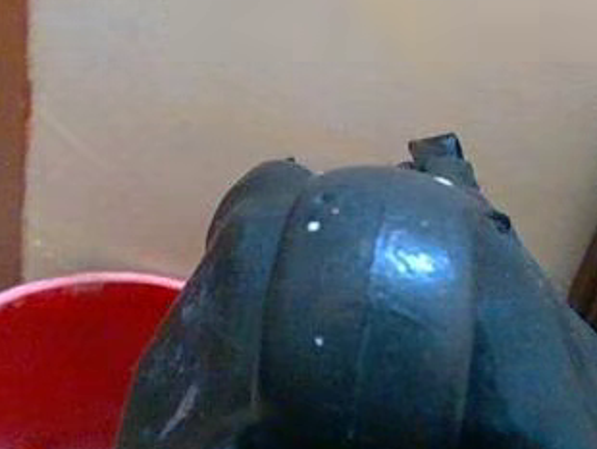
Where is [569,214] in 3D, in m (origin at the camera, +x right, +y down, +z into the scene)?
(0.205, -0.008, 0.596)

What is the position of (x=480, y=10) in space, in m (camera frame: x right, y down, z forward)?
(0.117, -0.137, 0.491)

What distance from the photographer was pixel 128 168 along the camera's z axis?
2.055ft

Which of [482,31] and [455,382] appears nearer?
[455,382]

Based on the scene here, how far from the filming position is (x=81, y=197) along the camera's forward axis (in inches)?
25.82

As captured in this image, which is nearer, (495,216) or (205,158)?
(495,216)

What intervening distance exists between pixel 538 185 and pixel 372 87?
5.84 inches

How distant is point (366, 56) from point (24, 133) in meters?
0.28

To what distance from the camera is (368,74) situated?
533 millimetres

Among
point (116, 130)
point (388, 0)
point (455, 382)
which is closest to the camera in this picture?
point (455, 382)

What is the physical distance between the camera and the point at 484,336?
0.200 ft

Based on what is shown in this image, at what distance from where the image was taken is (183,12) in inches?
20.51

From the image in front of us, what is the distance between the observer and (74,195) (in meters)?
0.66

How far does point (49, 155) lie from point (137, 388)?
59.2 cm

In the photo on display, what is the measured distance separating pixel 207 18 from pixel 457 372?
19.38 inches

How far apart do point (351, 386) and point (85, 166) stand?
0.60 metres

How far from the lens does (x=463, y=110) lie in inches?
21.44

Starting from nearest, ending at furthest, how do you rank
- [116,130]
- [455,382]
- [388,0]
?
[455,382] < [388,0] < [116,130]

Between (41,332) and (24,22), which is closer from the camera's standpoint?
(24,22)

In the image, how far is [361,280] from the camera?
2.30 inches

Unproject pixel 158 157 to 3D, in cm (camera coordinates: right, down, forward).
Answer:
(-11.0, -5.4, 61.3)

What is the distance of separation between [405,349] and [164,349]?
2.3 centimetres

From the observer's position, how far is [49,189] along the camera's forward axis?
0.65 meters
